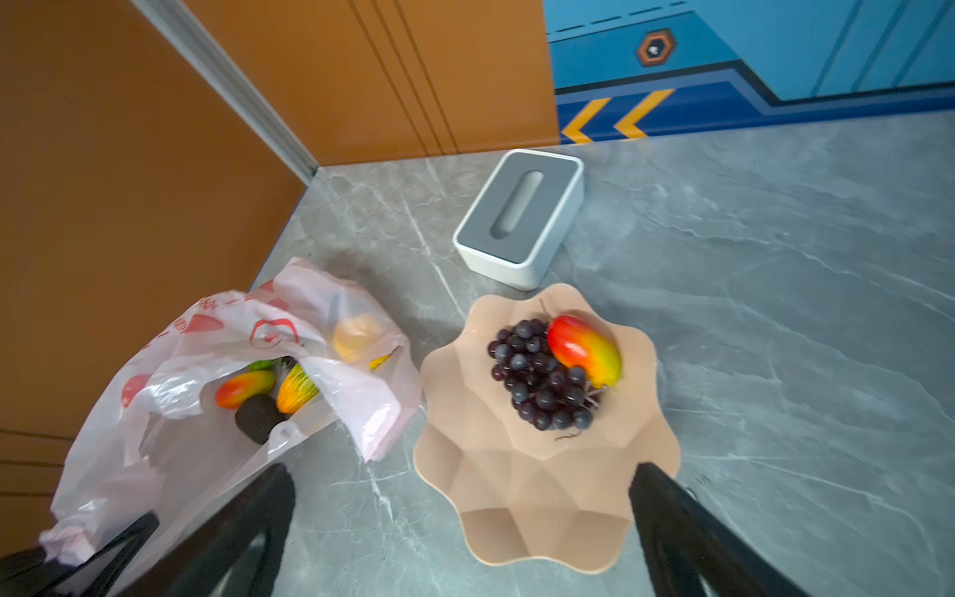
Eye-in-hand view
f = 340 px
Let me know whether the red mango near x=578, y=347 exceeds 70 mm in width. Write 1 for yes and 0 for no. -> 0
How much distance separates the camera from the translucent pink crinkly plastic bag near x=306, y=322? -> Its depth is about 43.4 cm.
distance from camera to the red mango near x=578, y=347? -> The camera is 33.3 cm from the red mango near x=578, y=347.
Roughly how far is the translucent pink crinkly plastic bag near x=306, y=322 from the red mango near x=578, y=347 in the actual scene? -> roughly 33.5 cm
